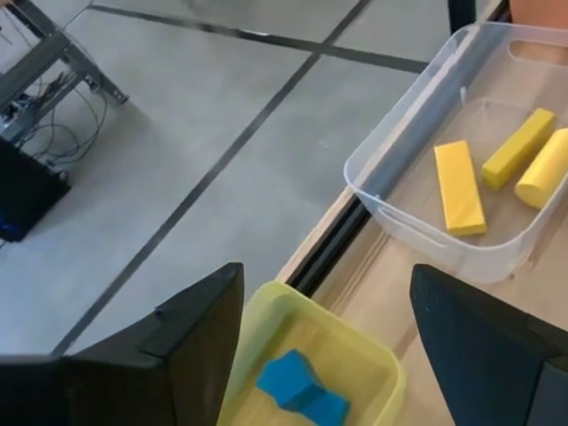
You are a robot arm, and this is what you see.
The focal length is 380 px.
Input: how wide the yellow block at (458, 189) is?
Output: 3 cm or so.
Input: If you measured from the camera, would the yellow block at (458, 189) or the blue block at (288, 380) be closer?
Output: The closer one is the blue block.
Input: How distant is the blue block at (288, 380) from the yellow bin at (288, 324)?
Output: About 7 cm.
